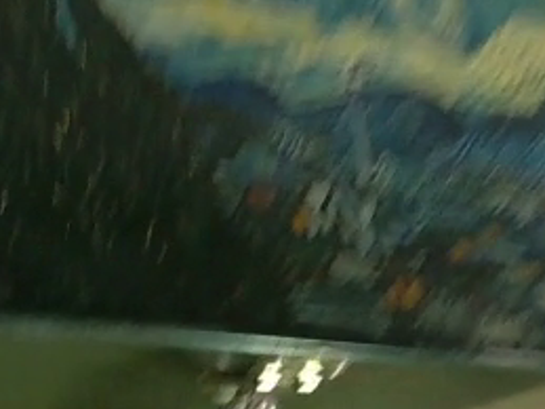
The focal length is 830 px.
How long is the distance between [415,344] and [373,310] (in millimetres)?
13

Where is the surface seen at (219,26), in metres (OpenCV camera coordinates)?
(-0.011, -0.038, 0.185)

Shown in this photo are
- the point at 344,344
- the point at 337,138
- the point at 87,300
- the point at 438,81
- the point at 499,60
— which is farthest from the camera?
the point at 499,60

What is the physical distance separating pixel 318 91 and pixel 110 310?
7.7 cm

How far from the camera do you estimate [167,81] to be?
0.170m

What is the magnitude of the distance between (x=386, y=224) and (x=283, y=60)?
0.044 m

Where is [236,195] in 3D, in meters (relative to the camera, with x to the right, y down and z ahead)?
(-0.007, -0.002, 0.169)

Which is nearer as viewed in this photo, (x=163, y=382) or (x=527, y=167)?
(x=163, y=382)

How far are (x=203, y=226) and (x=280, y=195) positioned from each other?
22mm

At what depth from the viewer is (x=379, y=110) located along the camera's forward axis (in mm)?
204

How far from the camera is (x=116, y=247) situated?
0.490 ft

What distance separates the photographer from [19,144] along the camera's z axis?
14.7cm

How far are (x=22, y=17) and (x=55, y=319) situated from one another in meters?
0.056

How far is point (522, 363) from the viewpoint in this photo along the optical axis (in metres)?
0.198

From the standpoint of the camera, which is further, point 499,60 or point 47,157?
point 499,60

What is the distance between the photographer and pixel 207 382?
18.1cm

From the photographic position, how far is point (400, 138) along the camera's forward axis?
0.204 meters

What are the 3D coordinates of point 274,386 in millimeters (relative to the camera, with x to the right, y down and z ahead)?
(1, 40, 179)

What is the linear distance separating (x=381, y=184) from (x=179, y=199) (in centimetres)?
5.4

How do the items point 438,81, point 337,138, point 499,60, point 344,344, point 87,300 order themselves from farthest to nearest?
point 499,60 > point 438,81 > point 337,138 > point 344,344 > point 87,300

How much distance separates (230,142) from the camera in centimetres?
17.3

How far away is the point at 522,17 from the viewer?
0.850 ft

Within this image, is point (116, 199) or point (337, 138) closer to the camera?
point (116, 199)
